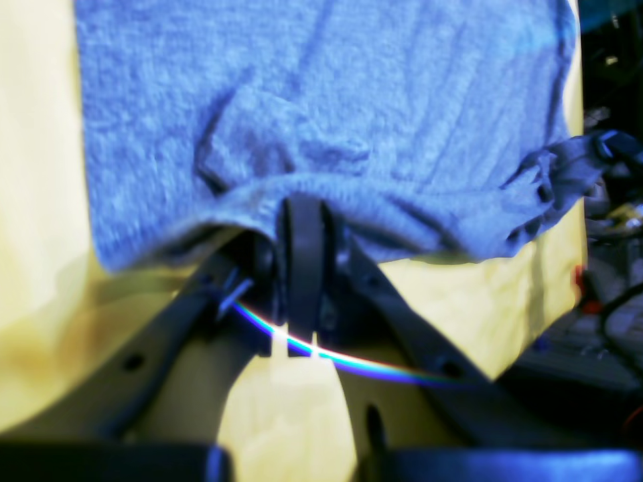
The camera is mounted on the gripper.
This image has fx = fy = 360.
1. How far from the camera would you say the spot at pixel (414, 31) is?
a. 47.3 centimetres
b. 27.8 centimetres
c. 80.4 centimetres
b
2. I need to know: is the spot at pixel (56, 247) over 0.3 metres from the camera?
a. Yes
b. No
b
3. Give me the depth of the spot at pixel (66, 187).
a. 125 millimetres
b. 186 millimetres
a
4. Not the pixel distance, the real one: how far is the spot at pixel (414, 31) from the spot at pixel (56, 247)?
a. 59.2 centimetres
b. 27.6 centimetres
b
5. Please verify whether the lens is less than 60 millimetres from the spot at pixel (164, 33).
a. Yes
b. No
b
